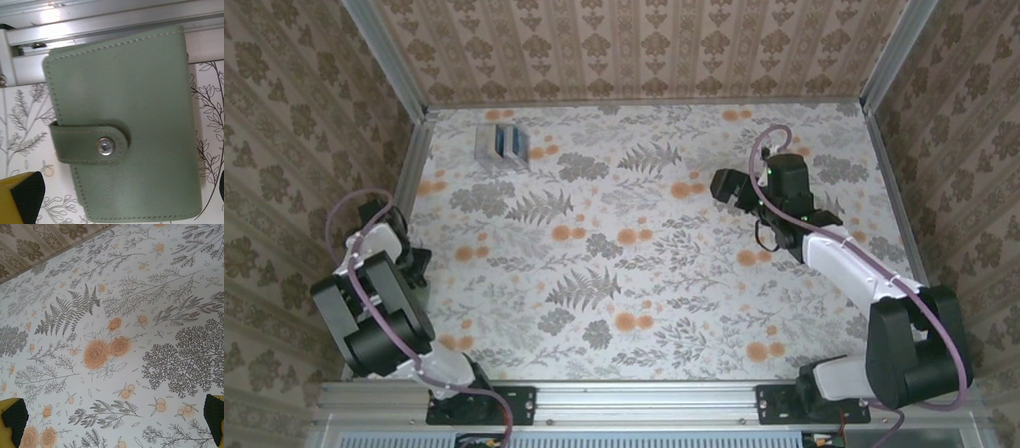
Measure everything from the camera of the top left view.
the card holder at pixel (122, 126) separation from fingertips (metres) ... 0.028
